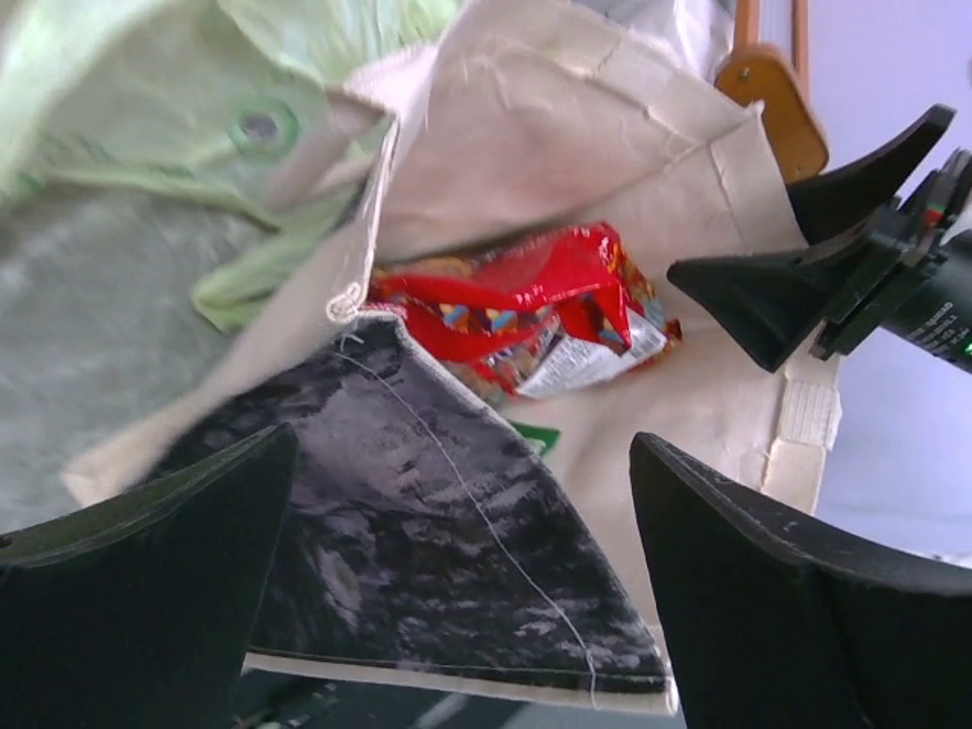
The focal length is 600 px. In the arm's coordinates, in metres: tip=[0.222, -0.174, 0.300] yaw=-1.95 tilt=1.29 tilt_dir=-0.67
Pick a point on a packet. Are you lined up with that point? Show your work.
Packet: pixel (549, 315)
Going straight down, the gripper lands at: (361, 455)
Error right in the picture ≈ 0.148 m
Error up in the picture ≈ 0.100 m
Picture right, in the arm's axes = (cos(yaw), sin(yaw)) = (cos(-1.95), sin(-1.95)) = (-0.370, -0.929)
Picture up, in the arm's axes = (-sin(yaw), cos(yaw)) = (0.929, -0.370)
Move = error right × picture right + error up × picture up = 0.148 × (-0.370, -0.929) + 0.100 × (0.929, -0.370) = (0.038, -0.174) m
Goal = tip + move = (0.222, -0.174) + (0.038, -0.174) = (0.260, -0.348) m
Distance to move = √(0.038² + (-0.174)²) = 0.178 m
Lined up (within 0.02 m)? 0.178 ≥ 0.02, so no
